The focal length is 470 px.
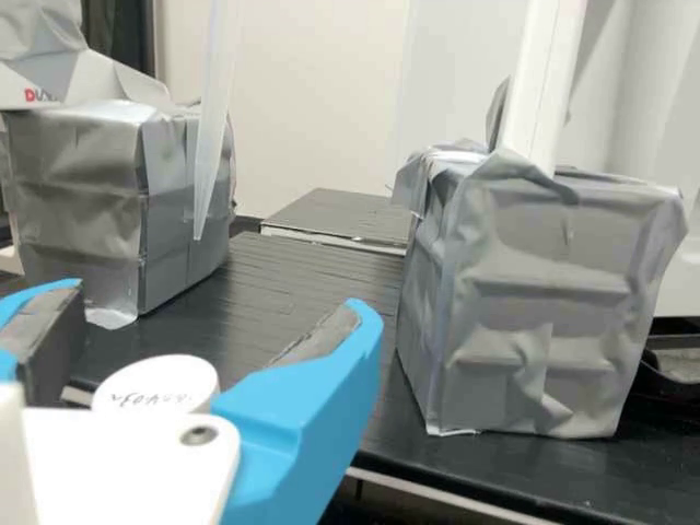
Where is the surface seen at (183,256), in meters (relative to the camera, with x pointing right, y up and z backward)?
(-0.112, 0.004, -0.312)

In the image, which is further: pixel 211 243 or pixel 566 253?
pixel 211 243

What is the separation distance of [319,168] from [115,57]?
0.497m

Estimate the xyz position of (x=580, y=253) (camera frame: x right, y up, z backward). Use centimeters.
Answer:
(8.9, 0.4, -19.0)

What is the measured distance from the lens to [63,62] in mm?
276

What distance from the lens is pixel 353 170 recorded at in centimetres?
103.5

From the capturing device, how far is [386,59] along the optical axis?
3.133 feet

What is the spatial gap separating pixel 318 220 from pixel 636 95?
0.375 meters

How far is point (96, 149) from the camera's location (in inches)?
10.15

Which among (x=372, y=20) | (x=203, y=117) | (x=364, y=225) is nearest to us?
(x=203, y=117)

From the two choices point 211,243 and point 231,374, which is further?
point 211,243

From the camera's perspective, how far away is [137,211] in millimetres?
264

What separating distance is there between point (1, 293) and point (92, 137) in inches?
6.95

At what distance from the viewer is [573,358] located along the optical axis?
20.5 cm

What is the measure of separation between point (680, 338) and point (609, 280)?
11.1 cm

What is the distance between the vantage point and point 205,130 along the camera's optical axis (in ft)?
0.738

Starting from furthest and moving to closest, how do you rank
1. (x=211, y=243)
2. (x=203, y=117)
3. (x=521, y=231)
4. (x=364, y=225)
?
(x=364, y=225) > (x=211, y=243) > (x=203, y=117) > (x=521, y=231)

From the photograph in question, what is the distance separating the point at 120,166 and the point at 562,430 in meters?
0.256

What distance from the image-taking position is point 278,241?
1.495 ft

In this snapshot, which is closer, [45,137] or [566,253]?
[566,253]

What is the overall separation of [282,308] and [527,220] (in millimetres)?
184

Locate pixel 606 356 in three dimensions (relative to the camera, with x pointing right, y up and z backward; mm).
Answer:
(108, -40, -206)

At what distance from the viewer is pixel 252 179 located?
110.4 centimetres
